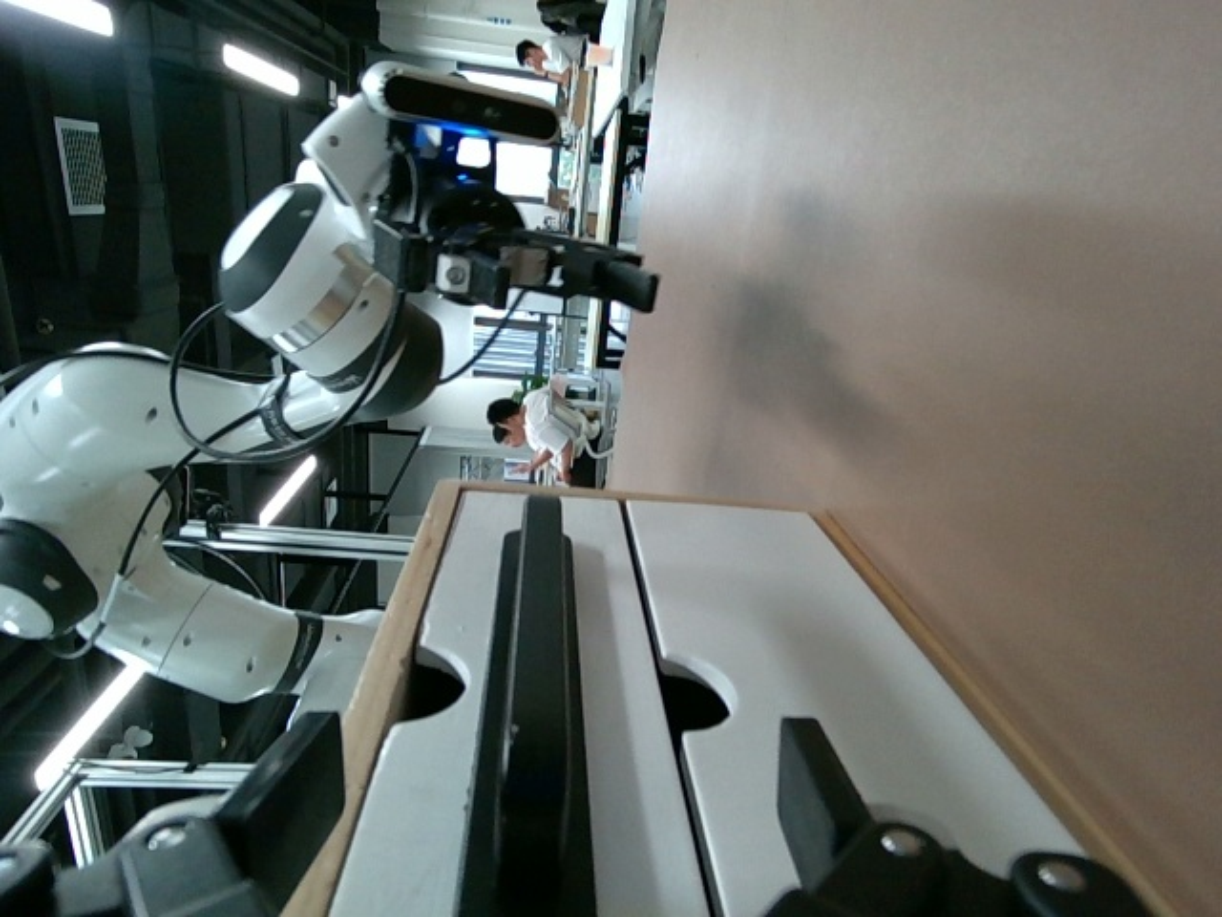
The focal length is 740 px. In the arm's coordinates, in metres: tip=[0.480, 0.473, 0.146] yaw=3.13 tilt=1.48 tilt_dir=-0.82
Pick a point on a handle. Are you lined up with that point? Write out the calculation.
Handle: pixel (541, 726)
Going straight down, the gripper lands at: (1165, 747)
Gap right in the picture ~ 0.008 m (as if seen from straight overhead; perspective puts the point's pixel left of the landing spot)
Gap up in the picture ~ -0.002 m
Picture right, in the arm's axes = (cos(yaw), sin(yaw)) = (cos(3.13), sin(3.13)) = (-1.000, 0.012)
Picture up, in the arm's axes = (-sin(yaw), cos(yaw)) = (-0.012, -1.000)
Move = gap right * picture right + gap up * picture up = 0.008 * (-1.000, 0.012) + (-0.002) * (-0.012, -1.000) = (-0.008, 0.002) m
Goal = tip + move = (0.480, 0.473) + (-0.008, 0.002) = (0.472, 0.475) m
Distance to move = sqrt((-0.008)**2 + 0.002**2) = 0.008 m
Lined up (within 0.02 m)? 0.008 < 0.02, so yes
